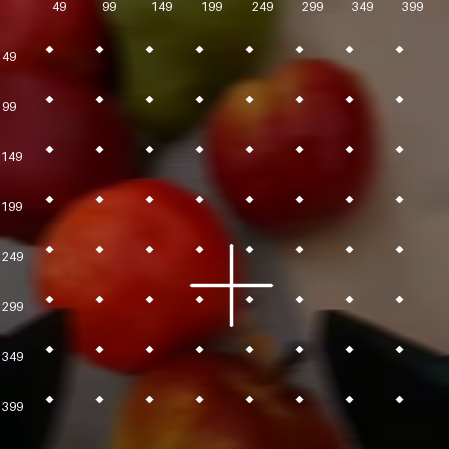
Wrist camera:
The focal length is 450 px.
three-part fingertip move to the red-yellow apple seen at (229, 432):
right: 0.7 centimeters, down: 3.0 centimeters, back: 0.0 centimeters
